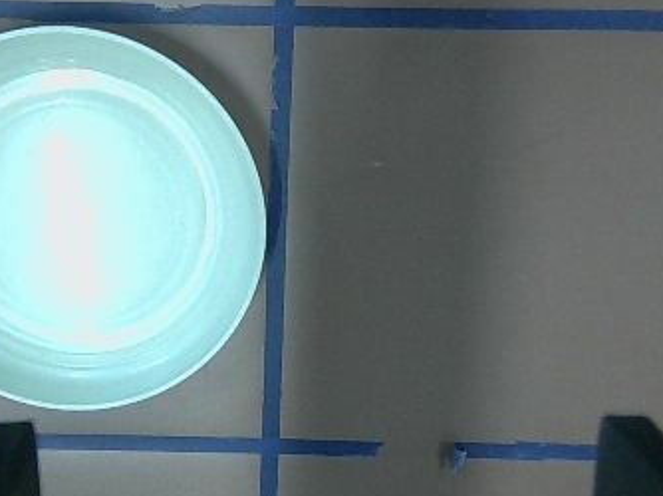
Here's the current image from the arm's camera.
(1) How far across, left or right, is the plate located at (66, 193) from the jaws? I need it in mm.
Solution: Left: 111 millimeters
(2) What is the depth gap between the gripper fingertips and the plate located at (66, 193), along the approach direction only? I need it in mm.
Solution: 316 millimeters
